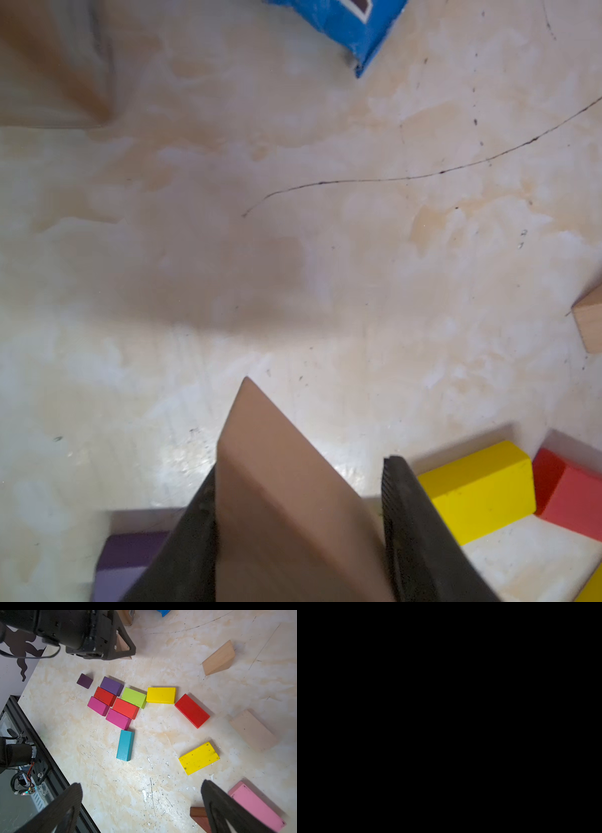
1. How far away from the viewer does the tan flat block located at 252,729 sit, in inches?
around 8.2 in
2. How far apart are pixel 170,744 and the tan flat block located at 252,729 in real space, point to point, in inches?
around 5.3 in
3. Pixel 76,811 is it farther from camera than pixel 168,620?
nope
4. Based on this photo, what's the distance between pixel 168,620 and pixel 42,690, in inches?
around 18.9 in
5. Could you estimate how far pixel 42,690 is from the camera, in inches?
around 17.2 in
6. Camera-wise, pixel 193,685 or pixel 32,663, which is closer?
pixel 193,685
